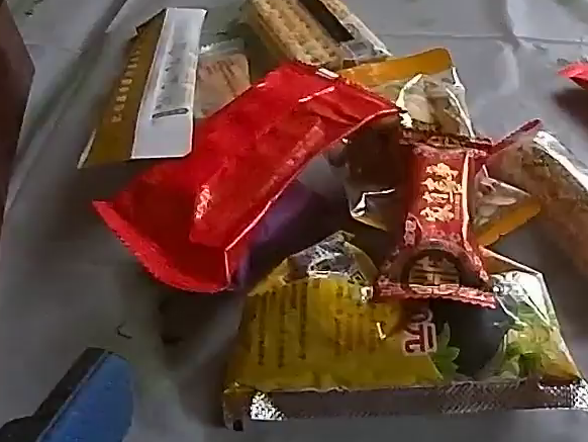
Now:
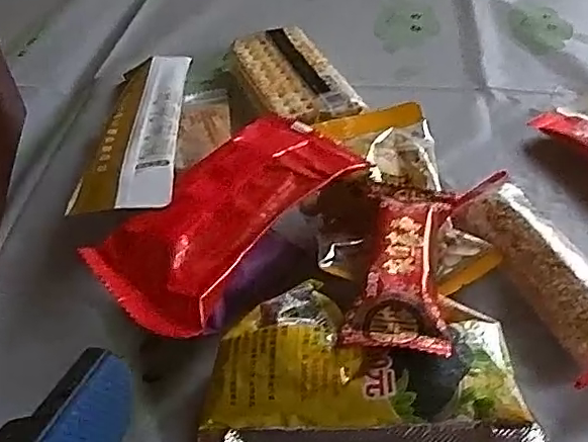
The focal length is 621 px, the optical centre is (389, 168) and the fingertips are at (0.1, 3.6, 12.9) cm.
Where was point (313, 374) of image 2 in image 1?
[348, 330]
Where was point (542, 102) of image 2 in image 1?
[570, 52]
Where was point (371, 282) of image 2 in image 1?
[408, 230]
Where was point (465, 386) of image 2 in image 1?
[509, 341]
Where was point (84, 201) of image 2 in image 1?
[98, 153]
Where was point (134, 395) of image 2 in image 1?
[150, 366]
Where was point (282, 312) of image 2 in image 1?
[312, 264]
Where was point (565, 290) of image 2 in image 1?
out of view
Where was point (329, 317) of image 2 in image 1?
[362, 269]
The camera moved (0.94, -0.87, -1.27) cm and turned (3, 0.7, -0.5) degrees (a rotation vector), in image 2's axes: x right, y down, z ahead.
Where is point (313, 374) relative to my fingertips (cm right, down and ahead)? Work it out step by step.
Match in image 1: (348, 330)
Lens distortion: too large to triangulate
Depth ≈ 19.6 cm
Right of the camera ≈ -2.5 cm
Down from the camera ≈ 6.8 cm
Offset = (right, down, depth) − fingertips = (-2.5, 6.8, 19.6) − (0.1, 3.6, 12.9) = (-2.6, 3.2, 6.7) cm
Between the fingers? no
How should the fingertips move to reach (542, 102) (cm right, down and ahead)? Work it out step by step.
Match in image 1: (570, 52)
Lens distortion: too large to triangulate
Depth ≈ 35.7 cm
Right of the camera ≈ 9.0 cm
Down from the camera ≈ -3.9 cm
Offset = (right, down, depth) − fingertips = (9.0, -3.9, 35.7) − (0.1, 3.6, 12.9) = (8.9, -7.5, 22.8) cm
Between the fingers? no
